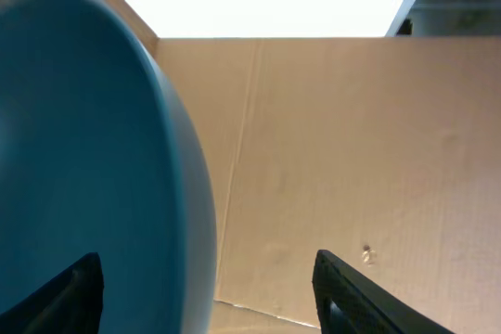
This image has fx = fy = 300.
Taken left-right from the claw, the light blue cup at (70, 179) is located eighty-four millimetres to the left.
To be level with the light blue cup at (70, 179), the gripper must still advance eighty-seven millimetres.
